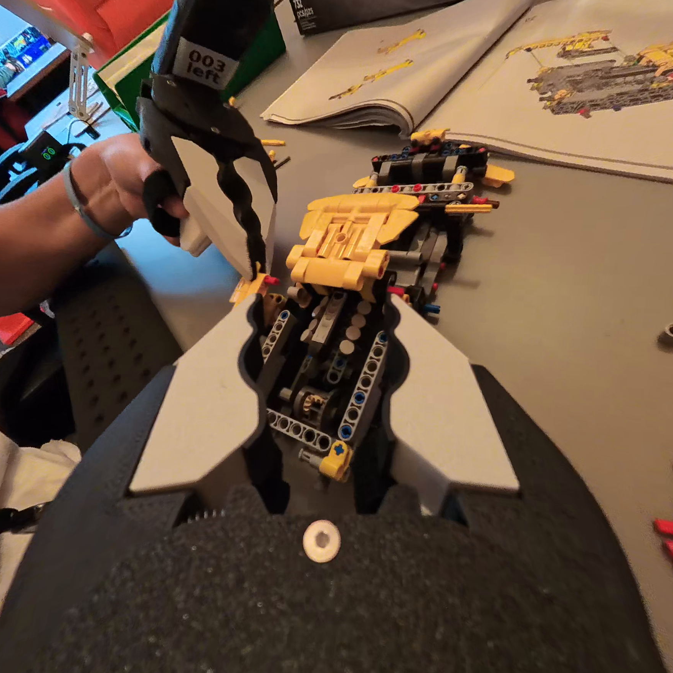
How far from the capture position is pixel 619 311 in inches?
6.29

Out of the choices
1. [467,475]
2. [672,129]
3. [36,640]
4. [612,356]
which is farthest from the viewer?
[672,129]

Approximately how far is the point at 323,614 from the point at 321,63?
0.574 metres

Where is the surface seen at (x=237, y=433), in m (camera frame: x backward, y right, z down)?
(-0.071, -0.023, 0.022)

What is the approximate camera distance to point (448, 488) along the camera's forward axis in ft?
0.208

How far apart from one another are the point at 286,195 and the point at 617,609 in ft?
1.113

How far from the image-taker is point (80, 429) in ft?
0.767

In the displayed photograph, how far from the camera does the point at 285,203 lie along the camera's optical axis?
0.310m

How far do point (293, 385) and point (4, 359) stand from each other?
1.450 feet

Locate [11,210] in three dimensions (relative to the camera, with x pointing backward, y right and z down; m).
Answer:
(-0.279, -0.307, -0.119)

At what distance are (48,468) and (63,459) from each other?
0.035 metres

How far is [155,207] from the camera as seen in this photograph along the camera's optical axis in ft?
0.651

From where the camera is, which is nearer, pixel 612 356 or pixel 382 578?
pixel 382 578

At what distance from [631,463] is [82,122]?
125.8 cm

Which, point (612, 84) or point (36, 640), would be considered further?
point (612, 84)

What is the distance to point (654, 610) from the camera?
0.114 metres

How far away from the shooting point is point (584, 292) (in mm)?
170

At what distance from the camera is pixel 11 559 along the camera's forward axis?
198 millimetres

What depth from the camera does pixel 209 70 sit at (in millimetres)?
213

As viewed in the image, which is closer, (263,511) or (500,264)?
(263,511)

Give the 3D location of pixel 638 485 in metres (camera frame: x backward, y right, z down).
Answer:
(-0.130, 0.121, 0.060)

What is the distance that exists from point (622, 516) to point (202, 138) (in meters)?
0.304

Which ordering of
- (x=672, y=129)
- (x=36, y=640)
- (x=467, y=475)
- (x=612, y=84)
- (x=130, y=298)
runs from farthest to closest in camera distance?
(x=130, y=298) > (x=612, y=84) > (x=672, y=129) > (x=467, y=475) > (x=36, y=640)
